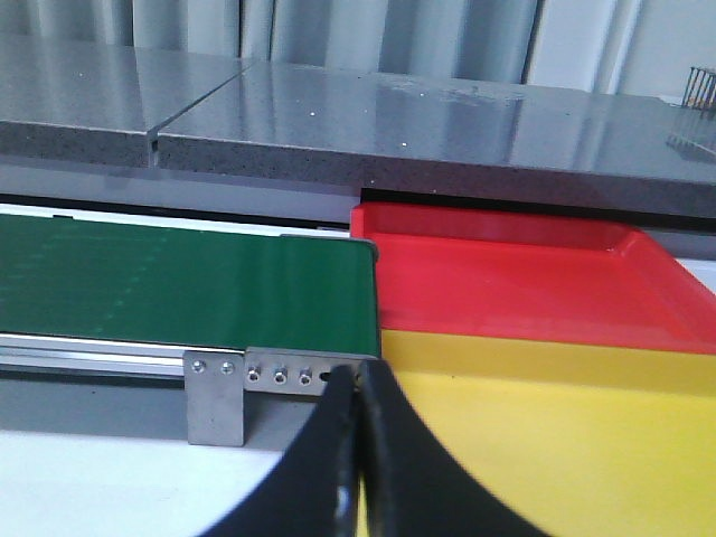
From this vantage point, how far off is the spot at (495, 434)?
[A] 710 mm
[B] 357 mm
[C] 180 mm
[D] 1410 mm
[B] 357 mm
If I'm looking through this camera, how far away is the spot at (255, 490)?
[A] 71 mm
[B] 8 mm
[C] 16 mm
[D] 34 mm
[A] 71 mm
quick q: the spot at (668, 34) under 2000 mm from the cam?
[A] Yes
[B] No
[A] Yes
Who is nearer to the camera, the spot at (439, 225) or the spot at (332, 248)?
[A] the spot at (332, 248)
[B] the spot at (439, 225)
[A] the spot at (332, 248)
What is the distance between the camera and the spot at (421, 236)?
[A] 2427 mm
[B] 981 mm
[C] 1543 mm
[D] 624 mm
[D] 624 mm
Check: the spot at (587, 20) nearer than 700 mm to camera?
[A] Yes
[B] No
[B] No
